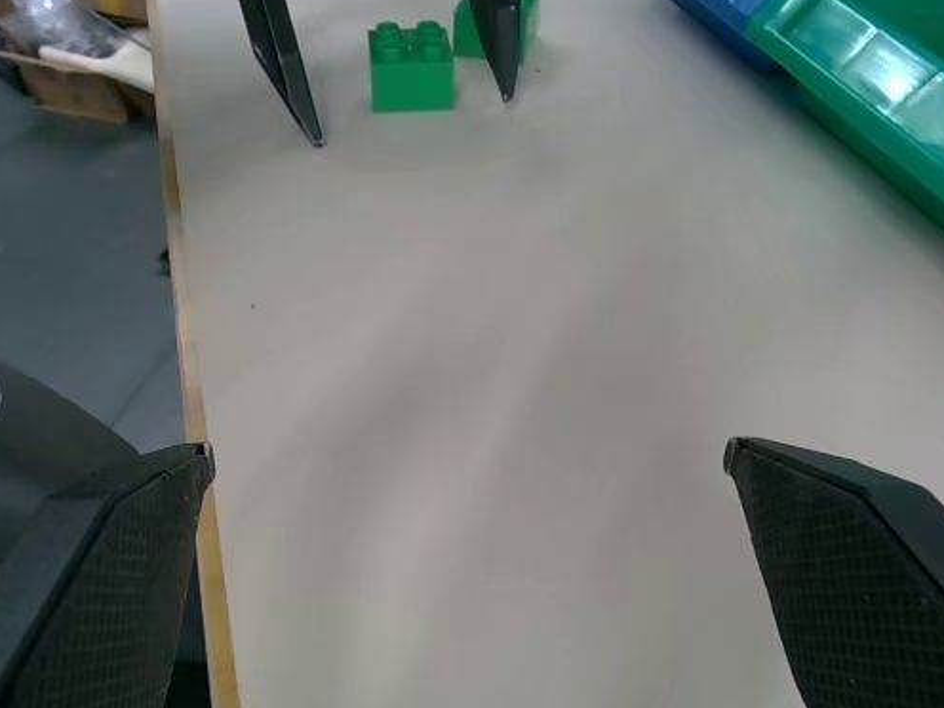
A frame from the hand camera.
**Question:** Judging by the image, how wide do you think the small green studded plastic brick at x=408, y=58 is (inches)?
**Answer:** 1.2 in

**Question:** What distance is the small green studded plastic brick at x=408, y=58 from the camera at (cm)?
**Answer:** 27.6 cm

